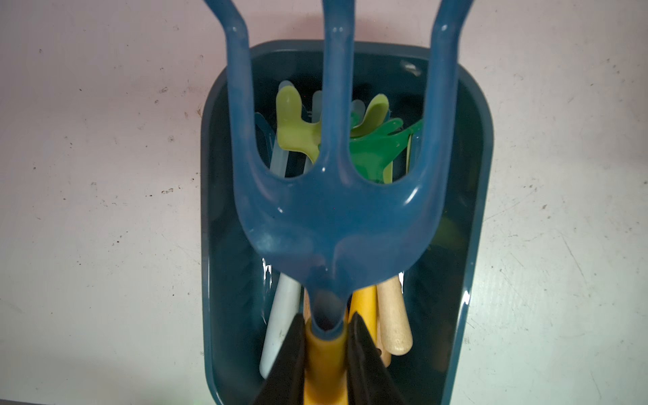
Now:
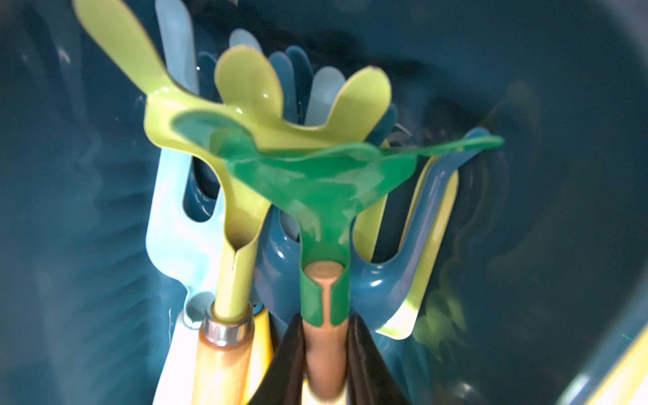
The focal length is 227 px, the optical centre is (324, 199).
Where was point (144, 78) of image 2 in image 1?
[282, 116]
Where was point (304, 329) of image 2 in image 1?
moved
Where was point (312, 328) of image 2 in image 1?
moved
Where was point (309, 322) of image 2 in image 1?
moved
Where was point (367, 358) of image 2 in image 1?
on the gripper
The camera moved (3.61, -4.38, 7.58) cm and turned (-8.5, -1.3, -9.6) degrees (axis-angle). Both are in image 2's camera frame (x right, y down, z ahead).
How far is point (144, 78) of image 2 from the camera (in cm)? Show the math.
In image 1: (282, 116)
Lens distortion: small, but non-square pixels can throw off triangulation
Estimated depth ≈ 6.2 cm
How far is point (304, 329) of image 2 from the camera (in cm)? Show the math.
In image 1: it moved, so can't triangulate
Estimated depth ≈ 8.0 cm
